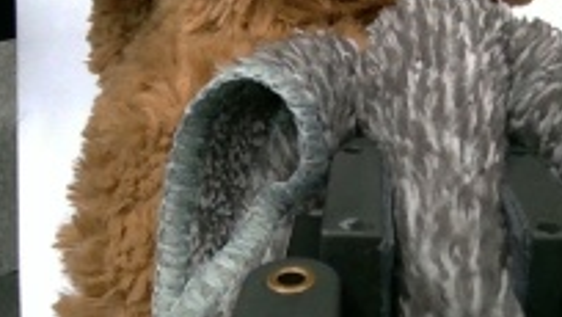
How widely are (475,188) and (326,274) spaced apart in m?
0.027

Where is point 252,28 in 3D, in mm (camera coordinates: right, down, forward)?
(-7, -36, 169)

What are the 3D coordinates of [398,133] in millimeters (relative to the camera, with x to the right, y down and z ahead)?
(19, -4, 94)

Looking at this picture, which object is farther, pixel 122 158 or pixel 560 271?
pixel 122 158

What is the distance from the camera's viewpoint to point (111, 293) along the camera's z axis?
0.558 feet

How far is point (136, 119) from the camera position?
174 mm

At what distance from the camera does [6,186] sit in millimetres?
1282

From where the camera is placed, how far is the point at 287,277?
71 mm

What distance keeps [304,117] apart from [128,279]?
91 millimetres

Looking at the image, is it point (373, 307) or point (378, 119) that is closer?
point (373, 307)

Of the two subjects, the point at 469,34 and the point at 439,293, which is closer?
the point at 439,293

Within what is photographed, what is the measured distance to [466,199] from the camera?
8.1 centimetres

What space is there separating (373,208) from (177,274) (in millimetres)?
52

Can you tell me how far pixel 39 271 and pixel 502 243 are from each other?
217 millimetres

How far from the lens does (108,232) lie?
0.173 m

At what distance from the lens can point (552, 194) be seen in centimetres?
7.7

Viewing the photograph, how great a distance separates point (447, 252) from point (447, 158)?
1.6 centimetres

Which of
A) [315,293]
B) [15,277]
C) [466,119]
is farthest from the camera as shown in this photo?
[15,277]

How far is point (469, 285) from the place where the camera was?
73mm

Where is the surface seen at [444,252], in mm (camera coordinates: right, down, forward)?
(22, 12, 77)

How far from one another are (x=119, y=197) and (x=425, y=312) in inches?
4.66

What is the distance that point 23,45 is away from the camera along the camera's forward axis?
0.367 metres

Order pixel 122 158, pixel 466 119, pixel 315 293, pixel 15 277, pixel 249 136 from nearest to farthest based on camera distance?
1. pixel 315 293
2. pixel 466 119
3. pixel 249 136
4. pixel 122 158
5. pixel 15 277
